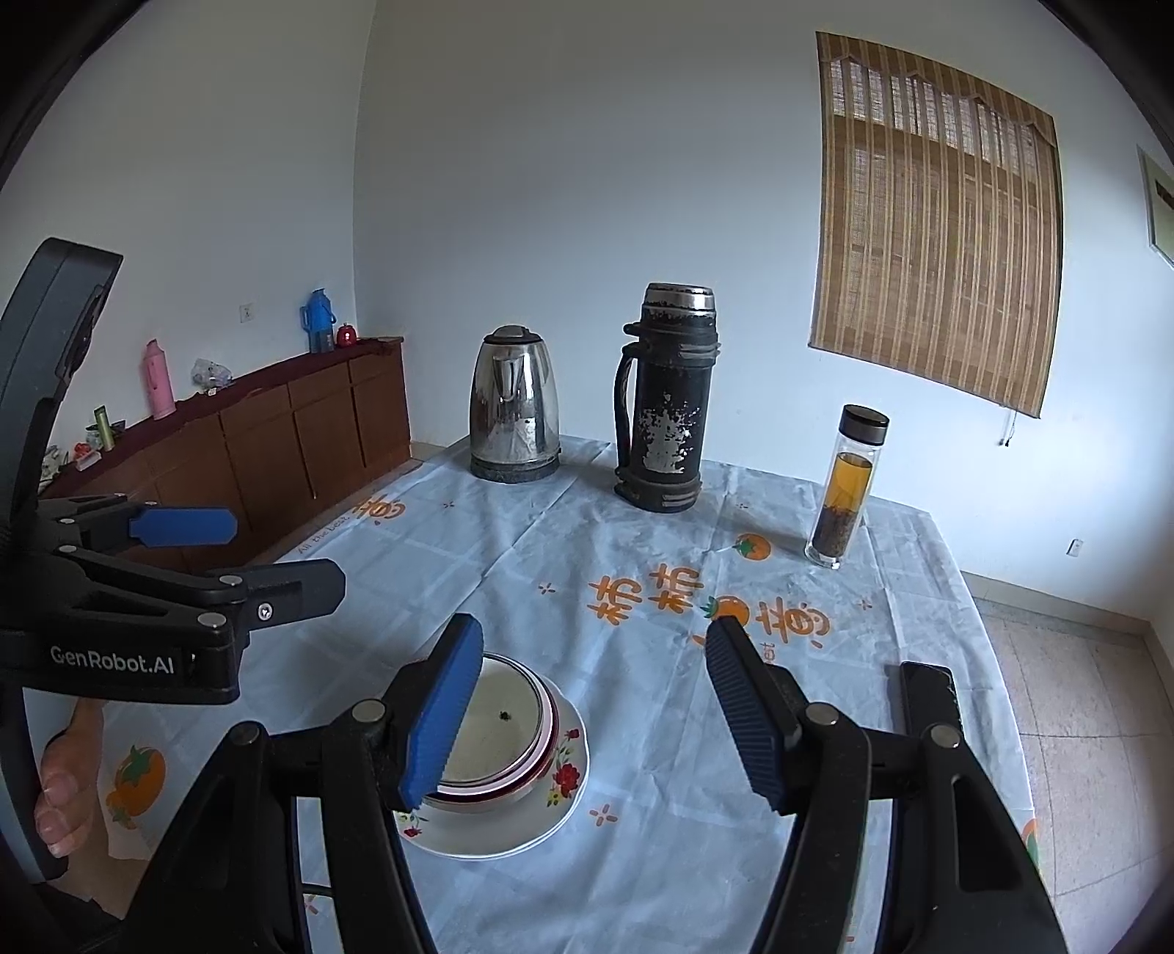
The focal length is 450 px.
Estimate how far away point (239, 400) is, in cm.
150.0
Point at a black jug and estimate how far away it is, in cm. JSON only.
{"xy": [658, 472], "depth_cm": 65.2}
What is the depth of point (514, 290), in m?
1.998
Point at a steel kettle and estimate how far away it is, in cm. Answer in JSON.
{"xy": [515, 398], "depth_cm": 69.7}
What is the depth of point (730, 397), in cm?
184.0
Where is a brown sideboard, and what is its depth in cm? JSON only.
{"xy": [307, 428], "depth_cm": 191.2}
